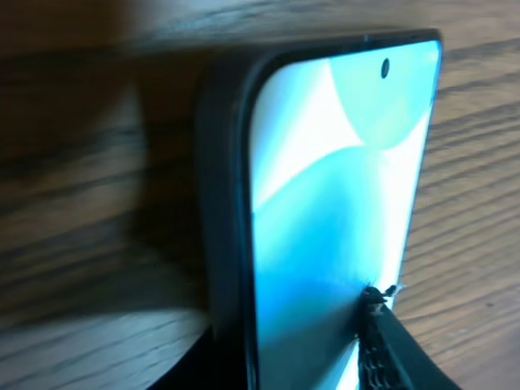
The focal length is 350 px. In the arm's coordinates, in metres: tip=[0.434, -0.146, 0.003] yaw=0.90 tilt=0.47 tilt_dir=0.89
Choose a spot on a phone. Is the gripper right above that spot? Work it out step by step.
Phone: at (315, 108)
Spot straight below the gripper: (287, 320)
Offset right in the image ≈ 0.002 m
Offset up in the image ≈ 0.058 m
Image right, in the arm's axes = (cos(yaw), sin(yaw)) = (cos(0.90), sin(0.90)) = (0.622, 0.783)
Image up, in the arm's axes = (-sin(yaw), cos(yaw)) = (-0.783, 0.622)
Move = offset right * image right + offset up * image up = 0.002 * (0.622, 0.783) + 0.058 * (-0.783, 0.622) = (-0.044, 0.038) m
Goal = tip + move = (0.434, -0.146) + (-0.044, 0.038) = (0.390, -0.108) m
Length of the move = sqrt((-0.044)^2 + 0.038^2) = 0.058 m
Lined up (within 0.02 m)? 0.058 >= 0.02, so no
